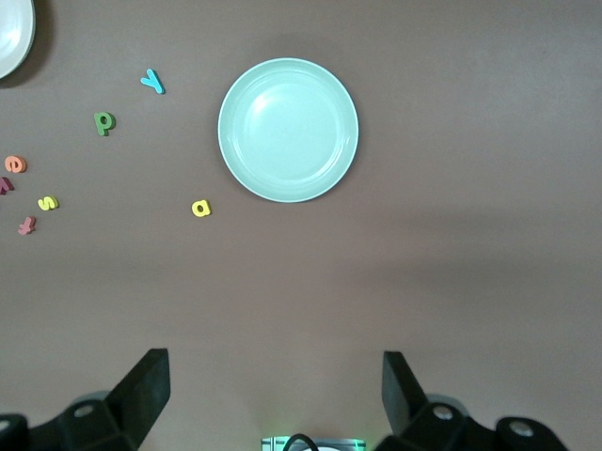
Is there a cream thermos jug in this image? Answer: No.
